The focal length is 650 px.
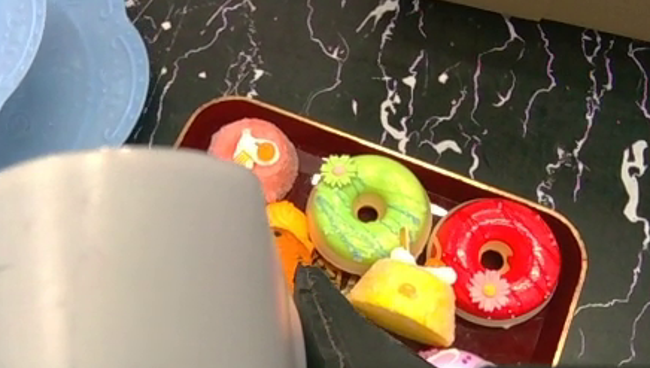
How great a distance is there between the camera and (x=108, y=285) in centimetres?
6.4

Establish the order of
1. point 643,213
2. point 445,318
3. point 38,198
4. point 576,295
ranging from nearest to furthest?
point 38,198 → point 445,318 → point 576,295 → point 643,213

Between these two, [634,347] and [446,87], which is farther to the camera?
[446,87]

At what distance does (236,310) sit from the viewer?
72mm

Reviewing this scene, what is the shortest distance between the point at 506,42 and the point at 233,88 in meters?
0.178

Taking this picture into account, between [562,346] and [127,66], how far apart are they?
0.986 feet

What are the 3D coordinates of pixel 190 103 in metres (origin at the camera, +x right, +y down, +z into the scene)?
(-0.089, -0.052, 0.418)

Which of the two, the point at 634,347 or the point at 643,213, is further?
the point at 643,213

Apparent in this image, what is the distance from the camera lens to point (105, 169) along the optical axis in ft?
0.229

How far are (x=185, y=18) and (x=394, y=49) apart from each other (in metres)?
0.144

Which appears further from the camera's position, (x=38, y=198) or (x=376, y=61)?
(x=376, y=61)

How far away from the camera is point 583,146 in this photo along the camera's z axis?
0.405 m

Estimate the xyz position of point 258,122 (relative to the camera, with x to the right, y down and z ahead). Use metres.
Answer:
(-0.040, -0.036, 0.379)

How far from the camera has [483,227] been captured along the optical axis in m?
0.352

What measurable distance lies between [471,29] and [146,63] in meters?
0.212

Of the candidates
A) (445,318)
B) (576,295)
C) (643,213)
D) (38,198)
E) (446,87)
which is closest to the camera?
(38,198)

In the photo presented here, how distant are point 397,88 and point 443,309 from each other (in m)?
0.158

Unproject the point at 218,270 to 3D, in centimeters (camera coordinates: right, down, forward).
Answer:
(-1.2, 1.0, 7.2)

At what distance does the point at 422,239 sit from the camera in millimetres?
356

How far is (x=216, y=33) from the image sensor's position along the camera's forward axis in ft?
1.435

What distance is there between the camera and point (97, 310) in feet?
0.207

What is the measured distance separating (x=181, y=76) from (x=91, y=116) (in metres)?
0.066

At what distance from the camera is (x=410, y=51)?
430 millimetres
